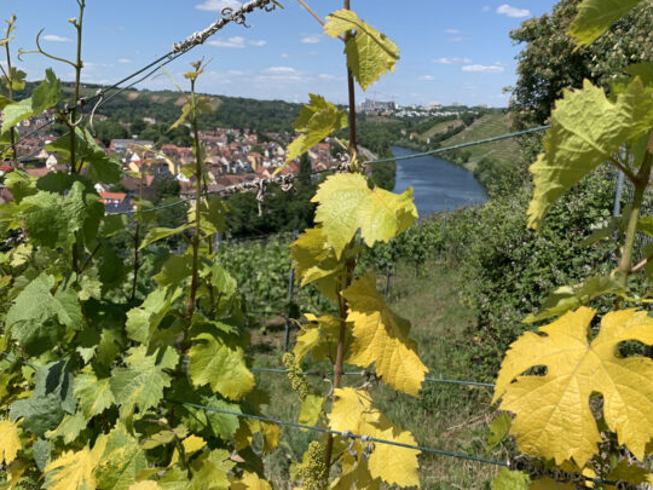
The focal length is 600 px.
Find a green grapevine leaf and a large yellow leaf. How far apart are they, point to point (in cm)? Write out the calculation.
Green grapevine leaf: pixel (587, 139), depth ≈ 46.3 cm
Large yellow leaf: pixel (577, 382), depth ≈ 46.1 cm
Gap across the image ≈ 18.7 cm
Depth gap = 46.3 - 46.1 = 0.2 cm
Total distance = √(gap across the image² + depth gap²) = √(18.7² + 0.2²) = 18.7 cm
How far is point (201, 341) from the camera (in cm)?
61.3
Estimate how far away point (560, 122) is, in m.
0.46
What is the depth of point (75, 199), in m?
0.61
